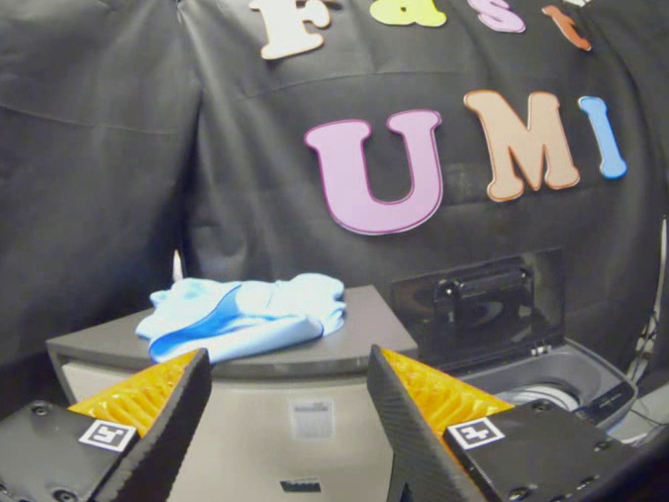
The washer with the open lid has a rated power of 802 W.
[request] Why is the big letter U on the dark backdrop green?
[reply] It isn't green; it's pinkish purple.
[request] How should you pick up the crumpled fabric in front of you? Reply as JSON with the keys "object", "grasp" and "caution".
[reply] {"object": "light blue cloth", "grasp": "pinch a raised fold between both fingers and lift slowly", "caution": "avoid pressing the fingertips hard into the surface beneath"}
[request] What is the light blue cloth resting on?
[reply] On top of the cabinet
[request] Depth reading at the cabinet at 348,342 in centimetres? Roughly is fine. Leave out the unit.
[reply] 25
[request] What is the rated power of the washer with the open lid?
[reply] The washer with the open lid is rated at 802 W.
